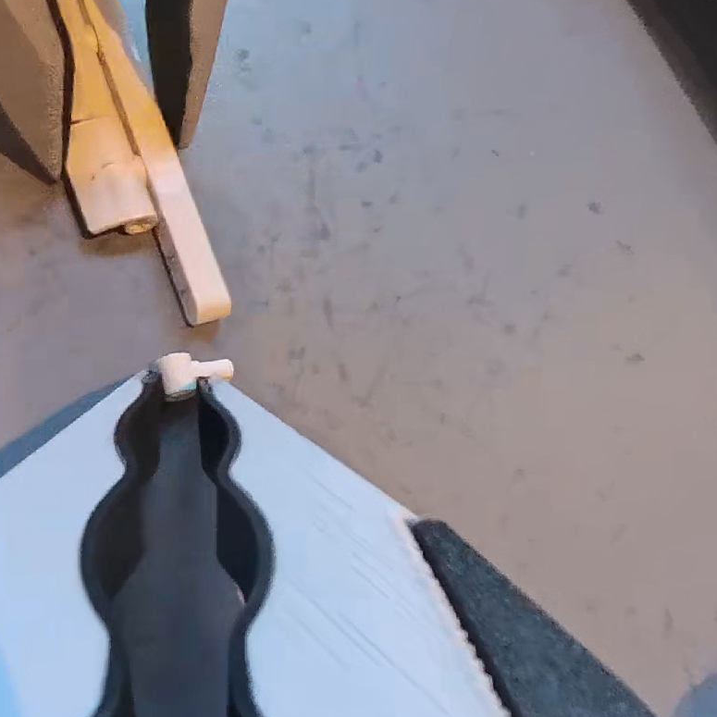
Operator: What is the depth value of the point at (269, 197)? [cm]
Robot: 18.0 centimeters.
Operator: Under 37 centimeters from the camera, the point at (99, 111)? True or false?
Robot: True.
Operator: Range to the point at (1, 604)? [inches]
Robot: 2.9 inches.
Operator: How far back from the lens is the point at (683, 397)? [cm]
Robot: 22.2 centimeters.
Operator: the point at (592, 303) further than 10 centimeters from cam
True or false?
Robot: True.
